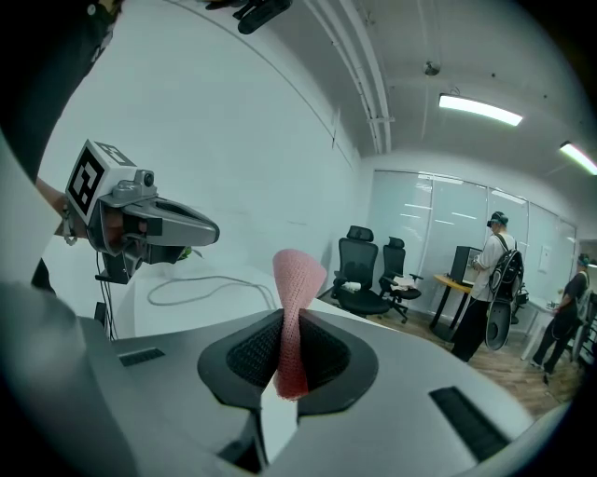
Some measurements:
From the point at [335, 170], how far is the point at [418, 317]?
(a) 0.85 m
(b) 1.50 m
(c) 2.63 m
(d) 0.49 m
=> (c) 2.63 m
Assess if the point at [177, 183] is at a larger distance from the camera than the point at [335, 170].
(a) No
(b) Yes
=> (a) No
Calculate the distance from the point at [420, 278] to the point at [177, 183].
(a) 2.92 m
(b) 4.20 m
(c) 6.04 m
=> (a) 2.92 m
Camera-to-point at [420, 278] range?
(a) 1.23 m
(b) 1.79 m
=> (b) 1.79 m
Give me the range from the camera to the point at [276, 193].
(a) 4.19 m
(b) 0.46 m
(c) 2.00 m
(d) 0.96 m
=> (d) 0.96 m
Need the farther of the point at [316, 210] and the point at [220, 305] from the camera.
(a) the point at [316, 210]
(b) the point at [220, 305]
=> (a) the point at [316, 210]
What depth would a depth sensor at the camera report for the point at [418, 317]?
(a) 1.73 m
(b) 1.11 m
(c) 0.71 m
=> (a) 1.73 m
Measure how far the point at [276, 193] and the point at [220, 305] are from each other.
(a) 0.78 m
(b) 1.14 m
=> (a) 0.78 m
